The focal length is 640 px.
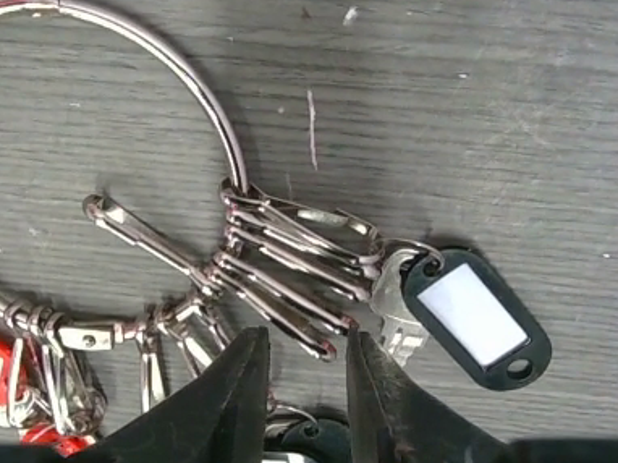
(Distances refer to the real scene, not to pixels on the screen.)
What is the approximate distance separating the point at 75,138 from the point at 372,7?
0.072 m

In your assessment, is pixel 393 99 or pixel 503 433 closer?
pixel 393 99

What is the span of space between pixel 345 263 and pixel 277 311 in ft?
0.069

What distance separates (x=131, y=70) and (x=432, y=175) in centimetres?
7.0

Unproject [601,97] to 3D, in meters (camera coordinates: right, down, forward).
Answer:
(0.062, -0.028, 0.135)

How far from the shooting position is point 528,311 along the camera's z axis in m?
0.154

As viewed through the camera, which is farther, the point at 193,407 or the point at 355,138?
the point at 355,138

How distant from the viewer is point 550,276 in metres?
0.153

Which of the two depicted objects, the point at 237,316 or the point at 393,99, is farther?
the point at 237,316

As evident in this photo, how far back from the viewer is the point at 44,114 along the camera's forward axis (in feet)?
0.474

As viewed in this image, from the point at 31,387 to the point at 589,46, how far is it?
0.162 metres

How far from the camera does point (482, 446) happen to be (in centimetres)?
7.8

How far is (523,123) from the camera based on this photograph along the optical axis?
13.8cm

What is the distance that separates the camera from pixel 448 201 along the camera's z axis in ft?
0.481

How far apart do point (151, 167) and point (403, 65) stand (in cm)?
6.1

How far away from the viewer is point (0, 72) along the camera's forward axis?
5.56 inches

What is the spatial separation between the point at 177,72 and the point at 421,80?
52mm

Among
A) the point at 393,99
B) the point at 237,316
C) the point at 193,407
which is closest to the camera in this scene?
the point at 193,407

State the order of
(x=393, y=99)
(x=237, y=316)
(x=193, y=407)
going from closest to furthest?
(x=193, y=407)
(x=393, y=99)
(x=237, y=316)

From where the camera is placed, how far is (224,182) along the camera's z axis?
146 mm

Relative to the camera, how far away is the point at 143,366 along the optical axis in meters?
0.168

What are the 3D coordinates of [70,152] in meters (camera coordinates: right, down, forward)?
(-0.055, -0.018, 0.148)

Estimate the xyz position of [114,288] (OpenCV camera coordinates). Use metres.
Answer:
(-0.050, 0.015, 0.162)
